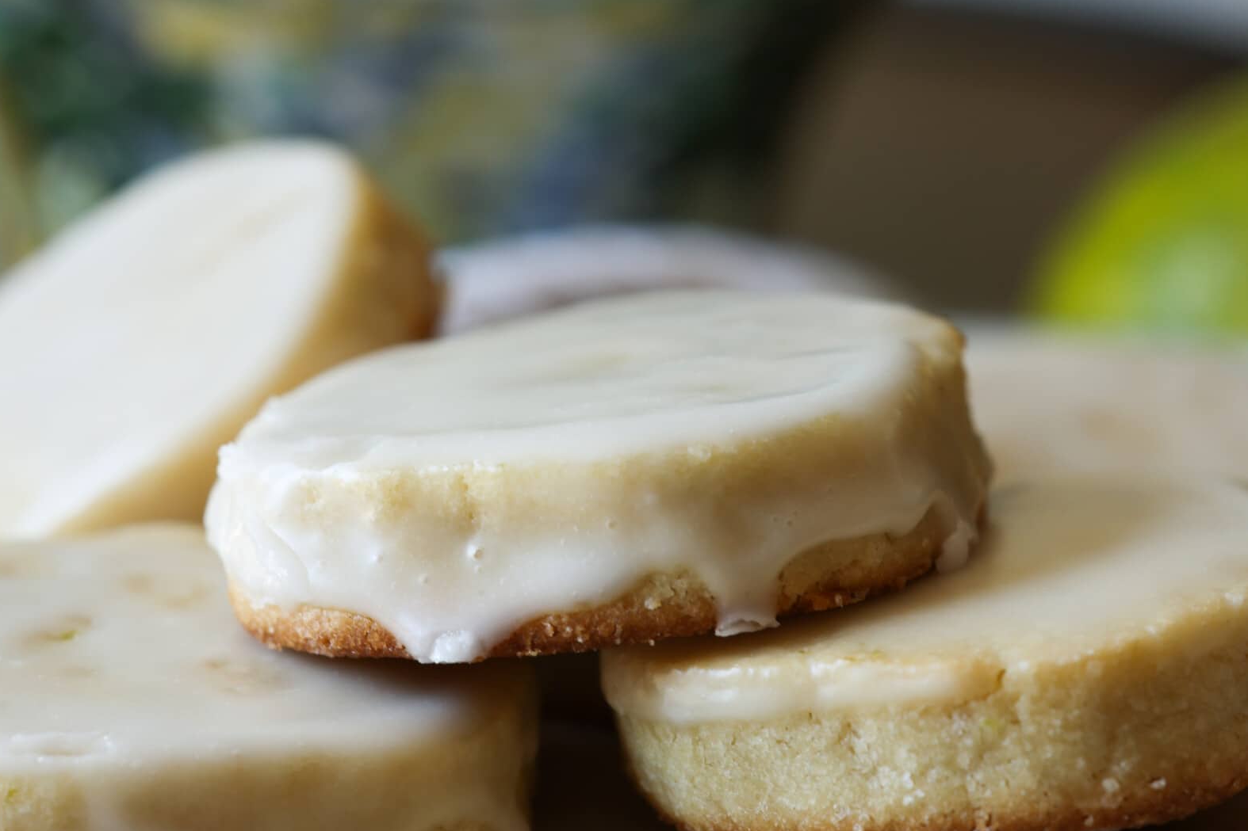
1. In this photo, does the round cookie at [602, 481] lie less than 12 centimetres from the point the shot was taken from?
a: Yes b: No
b
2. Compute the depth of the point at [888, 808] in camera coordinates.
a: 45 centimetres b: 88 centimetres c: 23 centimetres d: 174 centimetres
c
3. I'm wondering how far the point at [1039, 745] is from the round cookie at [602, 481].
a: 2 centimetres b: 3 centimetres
b
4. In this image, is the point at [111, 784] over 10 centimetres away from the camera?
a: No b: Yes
b
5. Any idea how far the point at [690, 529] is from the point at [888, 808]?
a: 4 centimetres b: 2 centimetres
b
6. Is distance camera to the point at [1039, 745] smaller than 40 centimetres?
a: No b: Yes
b
